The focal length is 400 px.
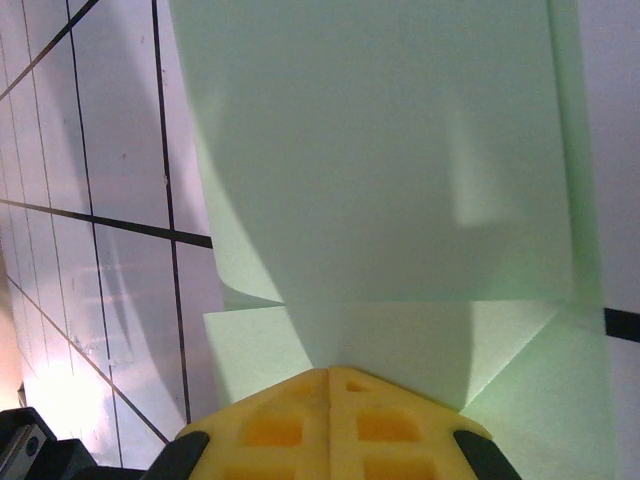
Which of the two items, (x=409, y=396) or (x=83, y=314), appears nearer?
(x=409, y=396)

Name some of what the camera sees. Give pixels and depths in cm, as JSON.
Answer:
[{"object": "paper", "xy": [380, 150], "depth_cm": 7.8}]

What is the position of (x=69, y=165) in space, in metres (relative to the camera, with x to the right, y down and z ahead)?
(-0.152, -0.048, 0.237)

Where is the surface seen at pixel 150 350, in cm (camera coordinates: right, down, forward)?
(-7.9, 4.9, 18.3)

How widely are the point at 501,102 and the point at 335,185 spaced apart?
3.8 cm

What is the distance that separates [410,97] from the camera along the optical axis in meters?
0.071

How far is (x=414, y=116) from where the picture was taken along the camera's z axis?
2.81 inches

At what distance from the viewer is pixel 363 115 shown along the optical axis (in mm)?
79

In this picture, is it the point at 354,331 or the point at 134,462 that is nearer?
the point at 354,331

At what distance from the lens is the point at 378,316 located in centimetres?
8.4

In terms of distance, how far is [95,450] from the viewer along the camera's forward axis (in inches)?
11.54

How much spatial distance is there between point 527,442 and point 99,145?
210 millimetres

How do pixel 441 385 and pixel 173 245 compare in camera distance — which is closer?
pixel 441 385

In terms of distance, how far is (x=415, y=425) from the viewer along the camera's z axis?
67 mm

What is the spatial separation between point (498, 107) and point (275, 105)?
0.180 feet

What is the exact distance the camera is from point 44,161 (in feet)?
0.926

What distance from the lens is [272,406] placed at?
2.84 inches

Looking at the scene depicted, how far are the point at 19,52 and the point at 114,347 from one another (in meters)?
0.239
